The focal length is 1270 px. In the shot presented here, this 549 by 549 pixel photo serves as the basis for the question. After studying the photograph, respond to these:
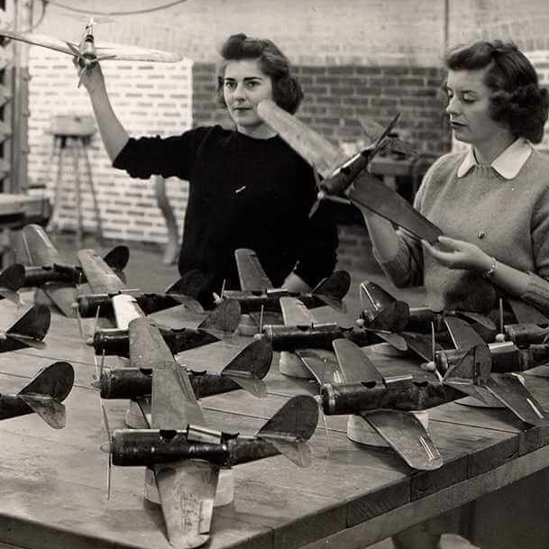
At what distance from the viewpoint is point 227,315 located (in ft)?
10.7

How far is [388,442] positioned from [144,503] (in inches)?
20.4

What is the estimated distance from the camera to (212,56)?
422 inches

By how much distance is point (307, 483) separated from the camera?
243cm

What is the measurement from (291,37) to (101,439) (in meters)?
8.08

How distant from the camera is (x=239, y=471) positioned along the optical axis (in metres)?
2.51

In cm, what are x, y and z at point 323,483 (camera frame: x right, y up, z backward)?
(9, -40, -244)

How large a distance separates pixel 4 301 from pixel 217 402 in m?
1.51

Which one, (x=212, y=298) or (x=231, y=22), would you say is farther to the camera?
(x=231, y=22)

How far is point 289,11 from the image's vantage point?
10430mm

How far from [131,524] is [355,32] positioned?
836 cm

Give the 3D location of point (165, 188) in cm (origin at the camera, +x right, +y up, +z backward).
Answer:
(-94, 73, -1087)

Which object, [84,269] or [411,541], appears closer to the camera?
[411,541]

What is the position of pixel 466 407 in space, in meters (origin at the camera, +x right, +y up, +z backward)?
(0.46, -0.32, -3.04)

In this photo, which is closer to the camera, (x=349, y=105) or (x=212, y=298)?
(x=212, y=298)

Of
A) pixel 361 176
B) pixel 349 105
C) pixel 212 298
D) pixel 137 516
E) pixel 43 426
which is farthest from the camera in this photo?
pixel 349 105

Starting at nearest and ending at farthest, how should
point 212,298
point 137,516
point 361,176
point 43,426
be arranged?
1. point 137,516
2. point 43,426
3. point 361,176
4. point 212,298

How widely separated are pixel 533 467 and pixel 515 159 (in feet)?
4.02

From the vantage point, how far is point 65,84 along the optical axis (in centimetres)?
1157

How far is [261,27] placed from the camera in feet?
34.8

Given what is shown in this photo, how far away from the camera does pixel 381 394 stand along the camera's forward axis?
264 centimetres

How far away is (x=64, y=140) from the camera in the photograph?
38.2 ft

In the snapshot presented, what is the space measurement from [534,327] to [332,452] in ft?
2.99
